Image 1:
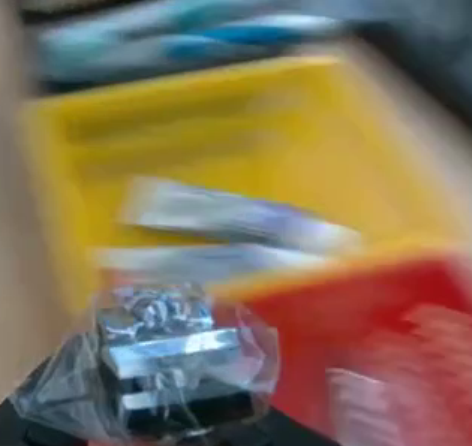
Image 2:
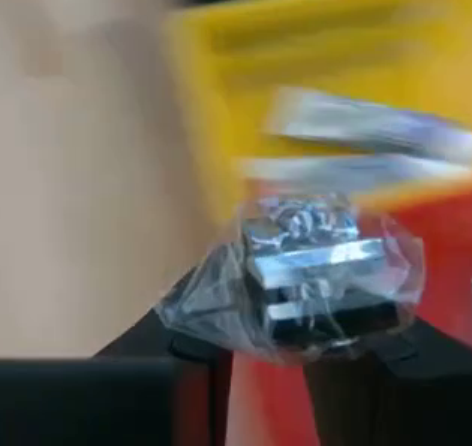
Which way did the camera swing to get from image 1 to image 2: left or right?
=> Left.
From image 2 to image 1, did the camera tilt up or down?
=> Up.
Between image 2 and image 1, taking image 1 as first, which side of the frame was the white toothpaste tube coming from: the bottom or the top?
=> The bottom.
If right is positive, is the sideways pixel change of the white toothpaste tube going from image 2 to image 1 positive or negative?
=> Negative.
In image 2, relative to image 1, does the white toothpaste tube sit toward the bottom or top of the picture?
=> Top.
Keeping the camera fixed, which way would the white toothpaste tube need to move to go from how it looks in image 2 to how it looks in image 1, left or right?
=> Left.
